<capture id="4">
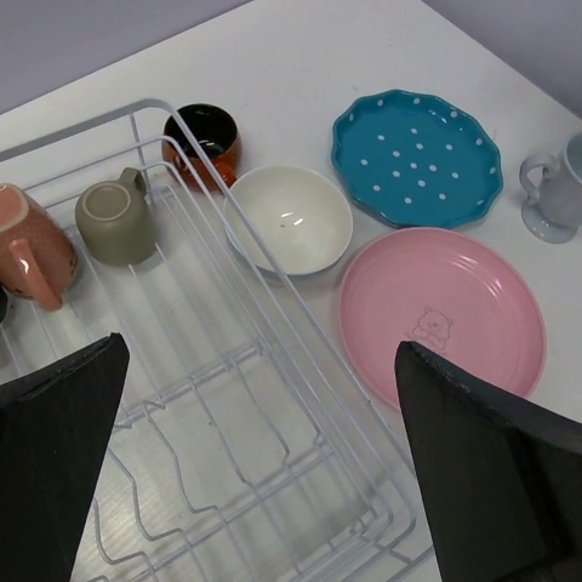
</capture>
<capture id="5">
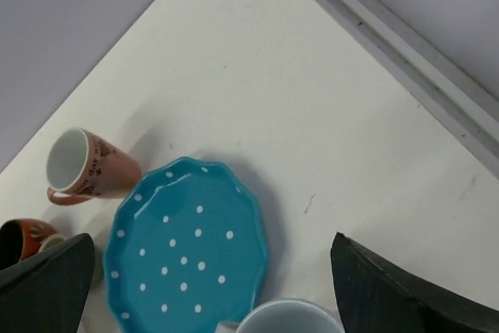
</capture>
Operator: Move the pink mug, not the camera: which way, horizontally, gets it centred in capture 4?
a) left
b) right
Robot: b
